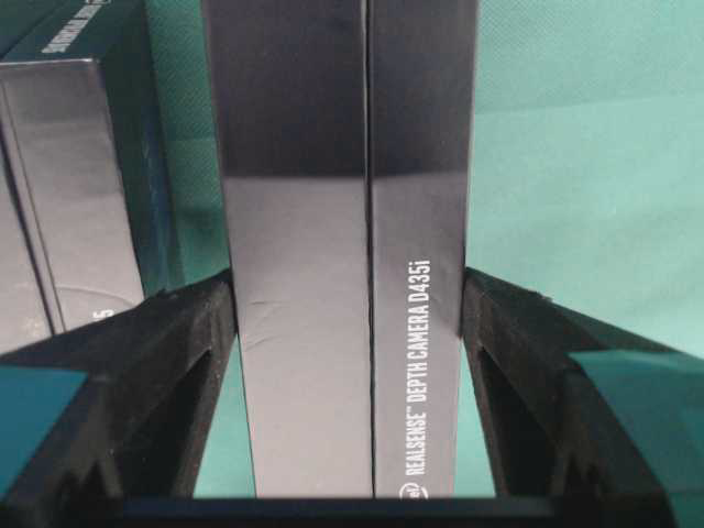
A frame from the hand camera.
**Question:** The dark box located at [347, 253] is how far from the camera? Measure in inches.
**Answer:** 6.1 inches

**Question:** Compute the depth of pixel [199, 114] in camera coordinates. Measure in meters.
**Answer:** 0.243 meters

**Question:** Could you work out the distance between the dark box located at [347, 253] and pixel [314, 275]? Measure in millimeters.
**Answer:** 9 millimeters

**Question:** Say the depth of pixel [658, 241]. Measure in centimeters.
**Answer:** 29.7 centimeters

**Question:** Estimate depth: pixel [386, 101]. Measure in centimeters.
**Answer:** 14.3 centimeters

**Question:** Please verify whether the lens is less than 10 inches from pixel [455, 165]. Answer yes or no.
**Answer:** yes

